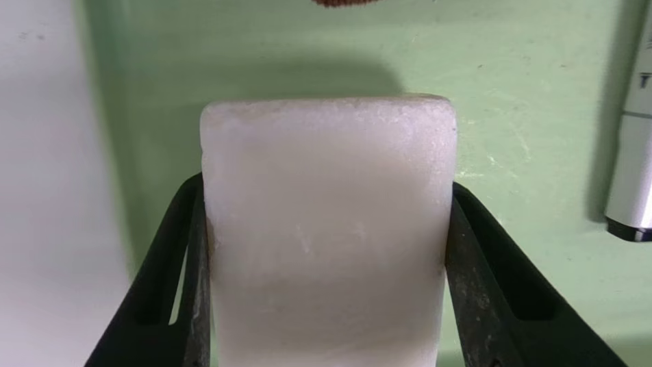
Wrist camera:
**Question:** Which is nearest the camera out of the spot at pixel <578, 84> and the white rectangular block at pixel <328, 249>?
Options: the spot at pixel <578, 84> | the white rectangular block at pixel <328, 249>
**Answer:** the white rectangular block at pixel <328, 249>

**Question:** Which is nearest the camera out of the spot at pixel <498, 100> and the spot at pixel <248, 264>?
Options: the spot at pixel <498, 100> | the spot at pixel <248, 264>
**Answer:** the spot at pixel <248, 264>

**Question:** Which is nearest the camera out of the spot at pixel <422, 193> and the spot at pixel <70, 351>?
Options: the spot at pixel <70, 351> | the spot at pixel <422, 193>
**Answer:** the spot at pixel <422, 193>

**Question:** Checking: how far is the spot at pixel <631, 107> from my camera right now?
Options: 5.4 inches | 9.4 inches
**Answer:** 5.4 inches

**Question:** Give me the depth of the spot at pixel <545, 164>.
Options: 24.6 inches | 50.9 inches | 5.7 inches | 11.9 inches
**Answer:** 5.7 inches

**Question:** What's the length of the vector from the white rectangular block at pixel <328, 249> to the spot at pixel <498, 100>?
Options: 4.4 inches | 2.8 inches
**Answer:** 2.8 inches

